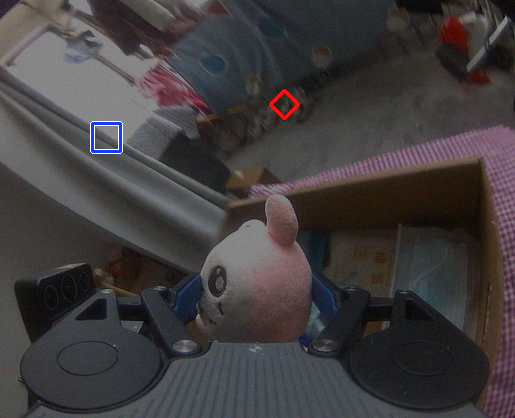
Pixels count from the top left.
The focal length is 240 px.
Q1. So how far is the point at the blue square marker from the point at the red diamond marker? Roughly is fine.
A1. About 1175 millimetres.

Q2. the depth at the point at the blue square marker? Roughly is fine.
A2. About 972 millimetres.

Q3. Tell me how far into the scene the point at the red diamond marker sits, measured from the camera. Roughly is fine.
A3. About 1559 millimetres.

